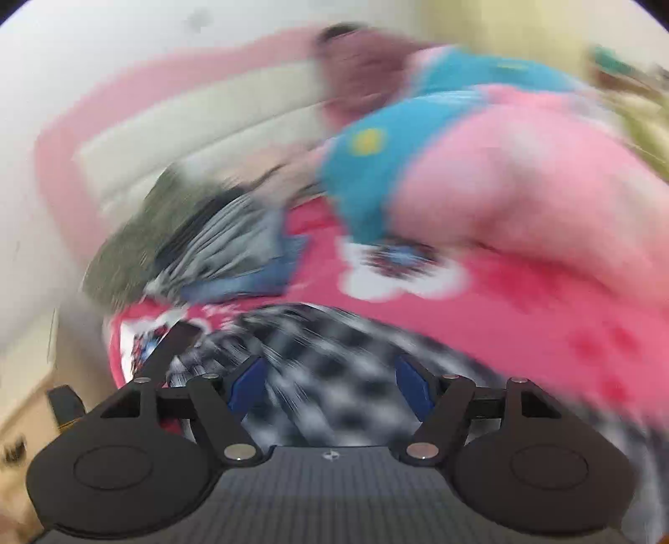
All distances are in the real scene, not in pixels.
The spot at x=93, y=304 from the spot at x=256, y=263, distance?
About 475 mm.
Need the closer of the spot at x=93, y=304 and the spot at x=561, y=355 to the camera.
The spot at x=561, y=355 sits closer.
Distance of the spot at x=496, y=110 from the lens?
Its depth is about 407 mm.
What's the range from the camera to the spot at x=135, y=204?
754 mm, roughly.
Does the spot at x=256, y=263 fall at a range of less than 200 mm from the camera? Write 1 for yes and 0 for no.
0
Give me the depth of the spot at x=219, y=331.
That's 465 mm.
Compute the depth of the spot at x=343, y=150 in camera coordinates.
The camera is 574 mm from the spot at x=343, y=150.
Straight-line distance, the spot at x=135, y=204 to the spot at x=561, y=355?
Straight line: 1015 mm.
